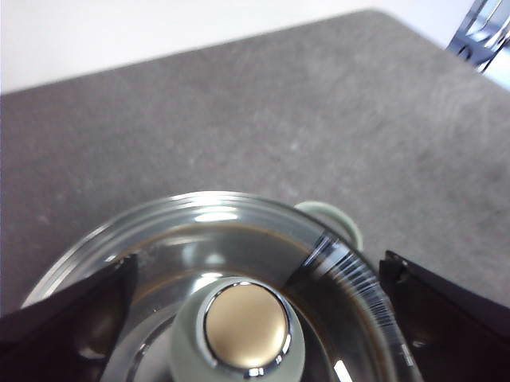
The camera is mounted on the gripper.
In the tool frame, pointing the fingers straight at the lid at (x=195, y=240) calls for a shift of 51 mm left and 64 mm down.
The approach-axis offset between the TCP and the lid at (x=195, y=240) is 138 mm.
